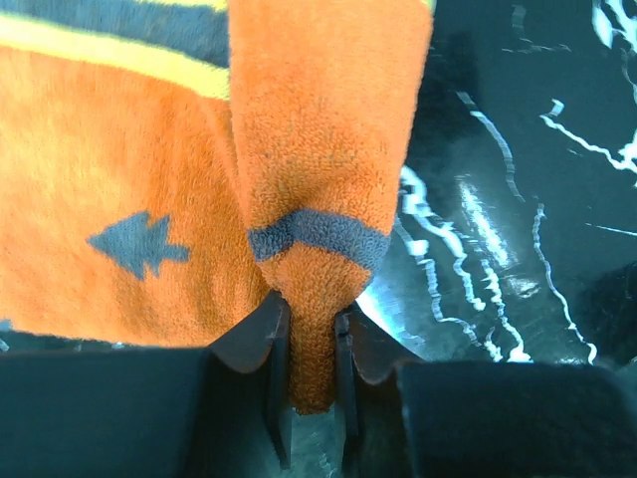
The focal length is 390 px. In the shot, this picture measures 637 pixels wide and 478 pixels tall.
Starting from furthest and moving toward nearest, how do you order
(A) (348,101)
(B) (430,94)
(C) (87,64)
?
1. (B) (430,94)
2. (C) (87,64)
3. (A) (348,101)

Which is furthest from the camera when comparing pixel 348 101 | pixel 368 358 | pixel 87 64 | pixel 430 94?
pixel 430 94

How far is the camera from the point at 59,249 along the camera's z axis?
0.474 ft

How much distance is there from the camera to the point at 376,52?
0.110 metres

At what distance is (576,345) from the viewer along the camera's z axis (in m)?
0.177

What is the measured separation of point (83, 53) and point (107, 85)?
1.4 cm

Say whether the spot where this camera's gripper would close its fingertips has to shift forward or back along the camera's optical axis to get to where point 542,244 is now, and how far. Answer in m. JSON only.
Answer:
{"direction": "forward", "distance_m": 0.023}

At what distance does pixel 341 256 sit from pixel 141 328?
9.0 centimetres

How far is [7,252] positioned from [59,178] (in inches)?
1.32

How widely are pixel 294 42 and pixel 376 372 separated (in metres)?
0.092

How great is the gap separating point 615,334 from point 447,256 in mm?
91

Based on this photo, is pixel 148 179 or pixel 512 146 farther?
pixel 512 146

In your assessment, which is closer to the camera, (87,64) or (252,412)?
(252,412)

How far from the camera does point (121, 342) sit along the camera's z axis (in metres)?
0.150

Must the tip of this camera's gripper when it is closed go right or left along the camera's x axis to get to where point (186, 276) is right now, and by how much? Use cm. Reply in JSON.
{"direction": "left", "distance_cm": 4.9}

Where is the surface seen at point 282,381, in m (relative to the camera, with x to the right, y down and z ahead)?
(-0.009, 0.034, 0.095)

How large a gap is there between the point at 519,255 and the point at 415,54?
0.104 metres

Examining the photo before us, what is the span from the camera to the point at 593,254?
0.175m

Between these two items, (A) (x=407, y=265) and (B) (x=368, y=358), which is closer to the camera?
(B) (x=368, y=358)

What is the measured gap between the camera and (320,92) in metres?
0.109

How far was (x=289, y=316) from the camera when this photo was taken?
0.361 ft

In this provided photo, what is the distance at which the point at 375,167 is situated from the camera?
0.363 ft

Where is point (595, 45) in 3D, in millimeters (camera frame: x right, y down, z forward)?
(121, -86, 168)

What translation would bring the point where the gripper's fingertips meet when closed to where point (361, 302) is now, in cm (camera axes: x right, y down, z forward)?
(2.0, 0.6, 1.6)

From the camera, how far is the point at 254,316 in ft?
0.345

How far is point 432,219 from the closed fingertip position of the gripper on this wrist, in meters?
0.060

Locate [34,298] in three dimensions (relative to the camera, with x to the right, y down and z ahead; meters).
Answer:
(-0.108, 0.021, 0.145)
